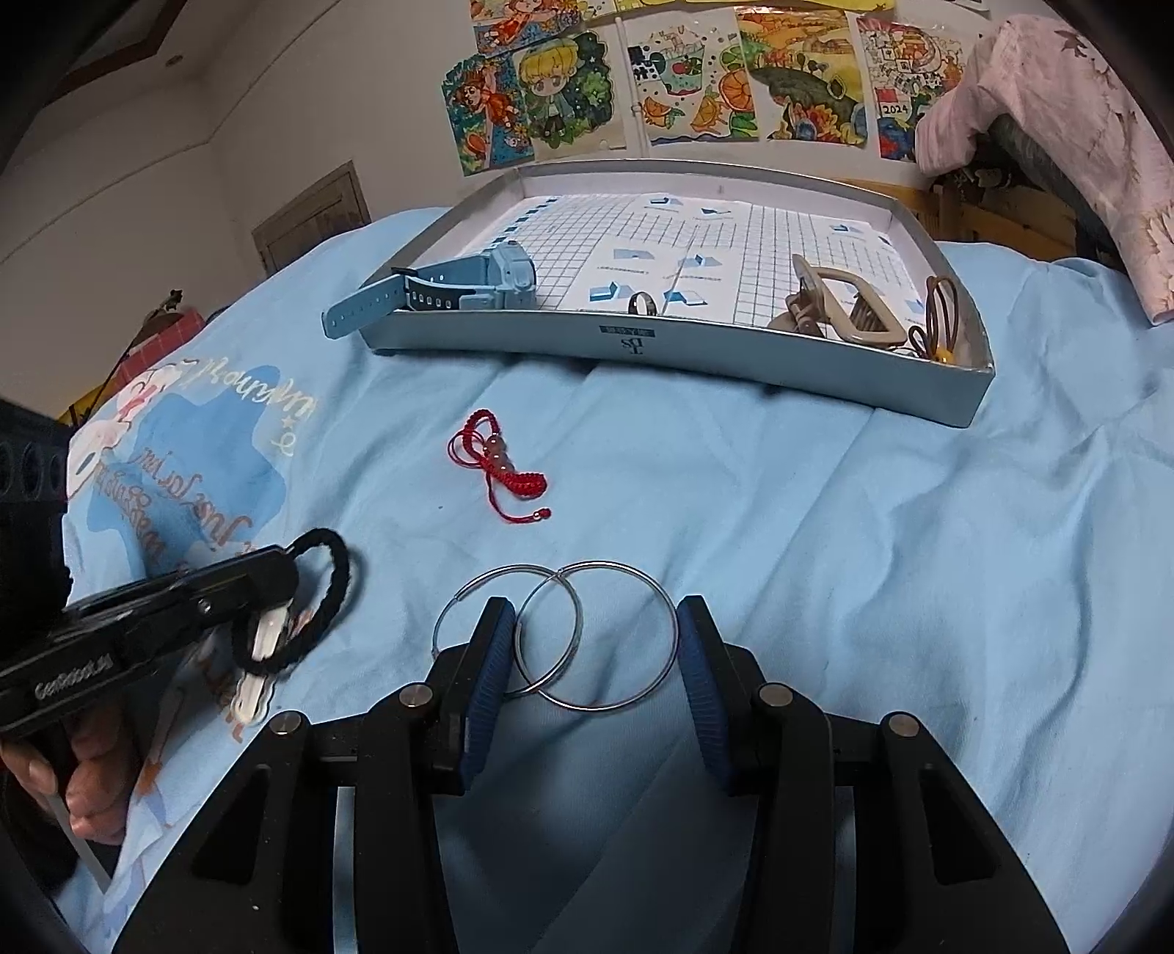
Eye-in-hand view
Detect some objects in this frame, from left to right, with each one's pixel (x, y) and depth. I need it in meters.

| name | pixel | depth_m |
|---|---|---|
| red string bracelet | [468, 448] | 0.188 |
| blue wristwatch | [502, 277] | 0.199 |
| white shallow box | [952, 395] | 0.140 |

